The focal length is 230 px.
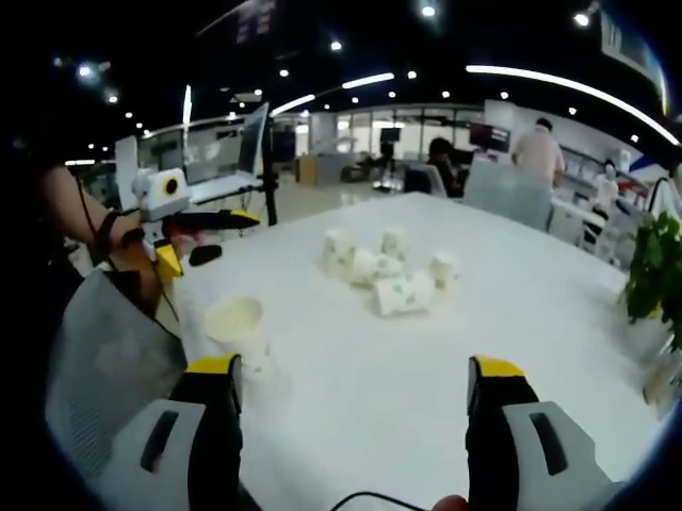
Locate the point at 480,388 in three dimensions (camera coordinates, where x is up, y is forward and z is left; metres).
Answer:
(-0.055, 0.073, -0.054)

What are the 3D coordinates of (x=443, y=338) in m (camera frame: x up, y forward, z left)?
(-0.116, 0.298, -0.134)

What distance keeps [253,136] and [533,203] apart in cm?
118.9

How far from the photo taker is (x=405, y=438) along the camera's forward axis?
17.2 centimetres

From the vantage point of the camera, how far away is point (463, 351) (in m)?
0.27

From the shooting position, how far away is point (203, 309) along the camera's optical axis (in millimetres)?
335

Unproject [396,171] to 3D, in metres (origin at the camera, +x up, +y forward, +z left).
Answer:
(2.137, 5.199, -1.093)

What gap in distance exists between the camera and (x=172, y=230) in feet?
0.81

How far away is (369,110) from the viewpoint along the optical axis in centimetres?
528.6

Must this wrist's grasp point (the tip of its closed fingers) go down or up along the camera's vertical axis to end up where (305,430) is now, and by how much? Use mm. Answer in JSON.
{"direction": "down", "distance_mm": 122}

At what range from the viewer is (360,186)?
5.26 m

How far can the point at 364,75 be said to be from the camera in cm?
352.7

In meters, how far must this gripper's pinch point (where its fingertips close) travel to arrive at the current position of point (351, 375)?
0.15

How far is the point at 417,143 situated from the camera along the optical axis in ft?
17.37

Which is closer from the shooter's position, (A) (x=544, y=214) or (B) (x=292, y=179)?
(A) (x=544, y=214)

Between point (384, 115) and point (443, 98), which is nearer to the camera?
point (443, 98)

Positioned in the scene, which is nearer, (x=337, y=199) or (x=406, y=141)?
(x=337, y=199)

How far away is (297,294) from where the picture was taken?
391mm

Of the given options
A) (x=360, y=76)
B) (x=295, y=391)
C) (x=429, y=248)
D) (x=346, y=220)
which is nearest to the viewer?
(x=295, y=391)

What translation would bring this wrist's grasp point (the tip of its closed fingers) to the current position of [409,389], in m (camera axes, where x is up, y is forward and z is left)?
(-0.098, 0.100, -0.056)

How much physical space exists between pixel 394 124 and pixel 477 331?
6.35 metres

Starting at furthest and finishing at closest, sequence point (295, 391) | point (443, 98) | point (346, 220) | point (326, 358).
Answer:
1. point (443, 98)
2. point (346, 220)
3. point (326, 358)
4. point (295, 391)

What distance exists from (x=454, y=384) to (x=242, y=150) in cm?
94.2

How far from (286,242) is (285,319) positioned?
300 millimetres

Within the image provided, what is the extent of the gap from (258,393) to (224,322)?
0.09 m

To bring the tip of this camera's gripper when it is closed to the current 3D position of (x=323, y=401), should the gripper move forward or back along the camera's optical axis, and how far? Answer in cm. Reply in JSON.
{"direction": "forward", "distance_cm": 8.6}

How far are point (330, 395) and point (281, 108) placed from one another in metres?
6.67
